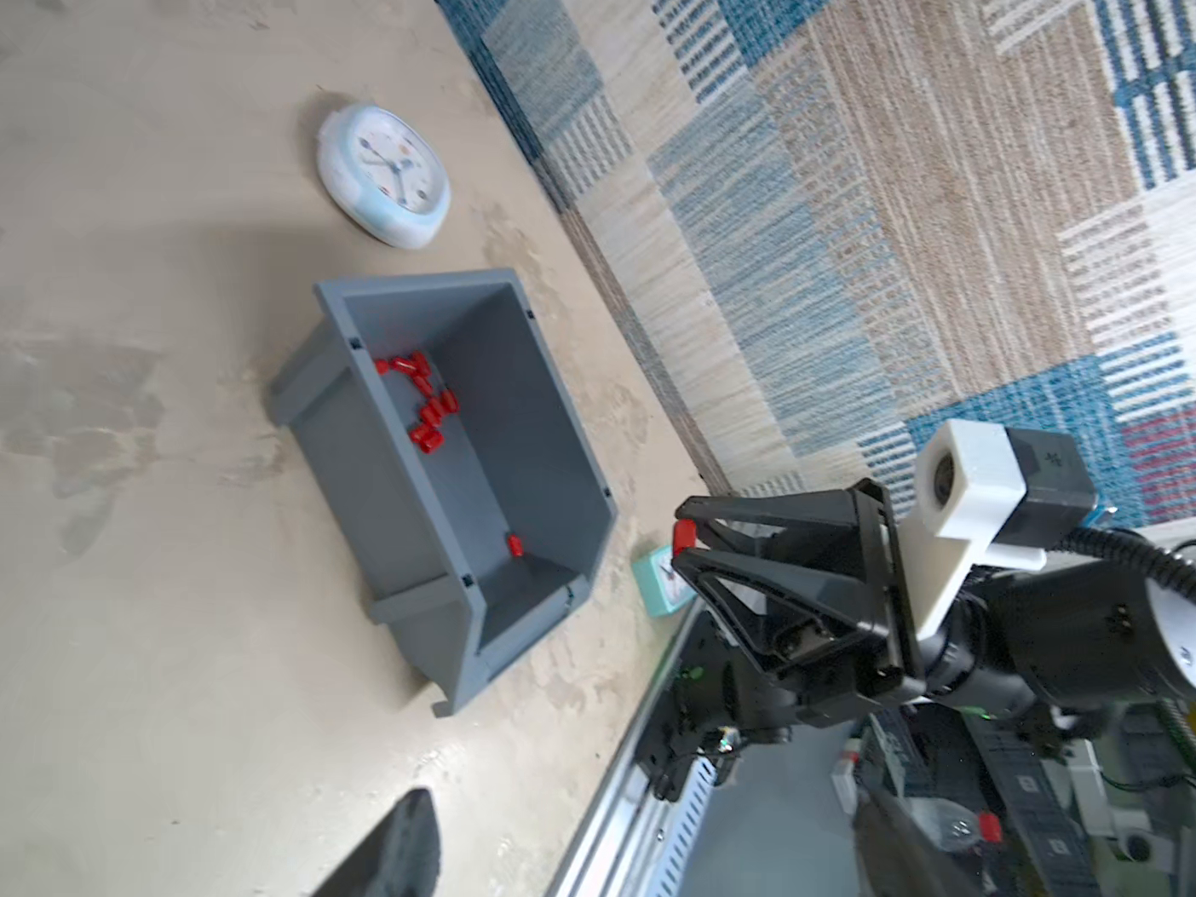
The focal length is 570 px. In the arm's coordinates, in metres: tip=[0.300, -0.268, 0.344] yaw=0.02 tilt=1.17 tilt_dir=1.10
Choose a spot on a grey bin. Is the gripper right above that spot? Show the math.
Grey bin: pixel (466, 601)
Where the gripper would land: (180, 817)
Gap right in the picture ≈ 0.081 m
Gap up in the picture ≈ 0.101 m
Picture right, in the arm's axes = (cos(yaw), sin(yaw)) = (cos(0.02), sin(0.02)) = (1.000, 0.020)
Picture up, in the arm's axes = (-sin(yaw), cos(yaw)) = (-0.020, 1.000)
Move = gap right × picture right + gap up × picture up = 0.081 × (1.000, 0.020) + 0.101 × (-0.020, 1.000) = (0.079, 0.103) m
New position = tip + move = (0.300, -0.268) + (0.079, 0.103) = (0.379, -0.165) m
Distance to move = √(0.079² + 0.103²) = 0.130 m
Lined up (within 0.02 m)? 0.130 ≥ 0.02, so no
